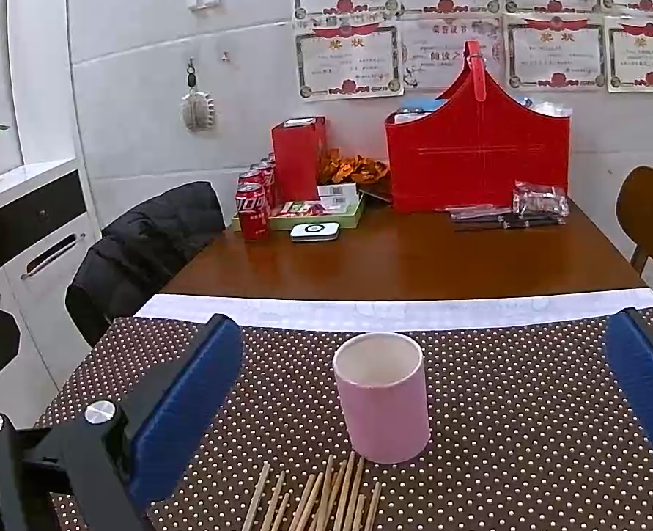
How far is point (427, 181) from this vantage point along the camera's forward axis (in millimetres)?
981

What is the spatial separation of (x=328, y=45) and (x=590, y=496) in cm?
110.4

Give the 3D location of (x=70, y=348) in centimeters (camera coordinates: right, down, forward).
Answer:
(-88.7, 31.3, 136.0)

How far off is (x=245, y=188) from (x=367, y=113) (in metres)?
0.40

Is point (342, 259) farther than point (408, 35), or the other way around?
point (408, 35)

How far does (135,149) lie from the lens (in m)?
1.33

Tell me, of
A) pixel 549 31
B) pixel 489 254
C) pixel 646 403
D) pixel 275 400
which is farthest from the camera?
pixel 549 31

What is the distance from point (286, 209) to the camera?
108.1 centimetres

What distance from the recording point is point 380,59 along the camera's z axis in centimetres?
105.5

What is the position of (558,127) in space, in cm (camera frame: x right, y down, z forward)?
(49.5, -29.0, 85.1)

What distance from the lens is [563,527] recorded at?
301mm

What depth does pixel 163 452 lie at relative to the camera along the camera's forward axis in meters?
0.08

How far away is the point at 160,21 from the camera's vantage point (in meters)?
1.13

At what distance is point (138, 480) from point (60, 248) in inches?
60.02

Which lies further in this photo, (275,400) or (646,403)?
(275,400)

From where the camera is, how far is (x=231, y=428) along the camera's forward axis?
48.2 centimetres

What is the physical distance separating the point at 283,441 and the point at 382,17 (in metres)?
0.99

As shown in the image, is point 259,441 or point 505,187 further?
point 505,187

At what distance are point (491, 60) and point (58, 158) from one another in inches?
57.14

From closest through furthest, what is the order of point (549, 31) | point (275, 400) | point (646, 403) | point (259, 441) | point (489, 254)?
point (646, 403), point (259, 441), point (275, 400), point (489, 254), point (549, 31)

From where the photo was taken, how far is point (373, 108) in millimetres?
1117

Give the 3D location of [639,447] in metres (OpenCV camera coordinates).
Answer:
(0.289, 0.196, 0.342)

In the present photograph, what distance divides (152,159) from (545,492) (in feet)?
4.40
